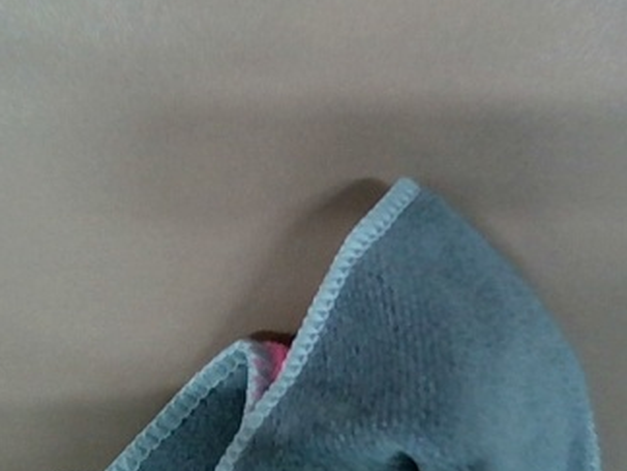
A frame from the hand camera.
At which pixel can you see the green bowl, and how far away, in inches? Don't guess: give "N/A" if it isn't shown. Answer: N/A
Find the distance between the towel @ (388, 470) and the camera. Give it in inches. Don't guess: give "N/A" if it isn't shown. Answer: 6.8 inches
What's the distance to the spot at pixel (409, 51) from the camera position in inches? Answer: 7.5 inches
